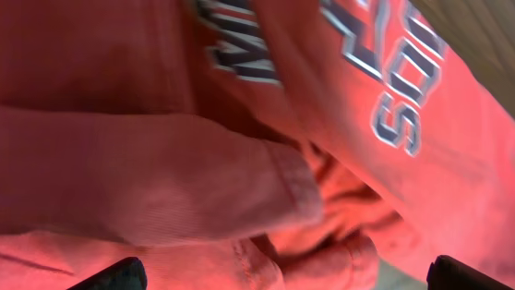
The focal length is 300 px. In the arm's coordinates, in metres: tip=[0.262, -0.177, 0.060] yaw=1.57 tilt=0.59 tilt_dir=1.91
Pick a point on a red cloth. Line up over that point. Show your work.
Red cloth: at (135, 139)
Where the gripper would land: (245, 233)
Error right in the image: about -0.034 m
Error up in the image: about 0.039 m
Image right, in the arm's axes = (cos(yaw), sin(yaw)) = (cos(1.57), sin(1.57)) = (0.001, 1.000)
Image up, in the arm's axes = (-sin(yaw), cos(yaw)) = (-1.000, 0.001)
Move = error right * image right + error up * image up = -0.034 * (0.001, 1.000) + 0.039 * (-1.000, 0.001) = (-0.039, -0.034) m
Goal = tip + move = (0.262, -0.177) + (-0.039, -0.034) = (0.223, -0.211) m
Length of the move = sqrt((-0.039)^2 + (-0.034)^2) = 0.052 m
Lined up before the move (within 0.02 m)? 0.052 >= 0.02, so no
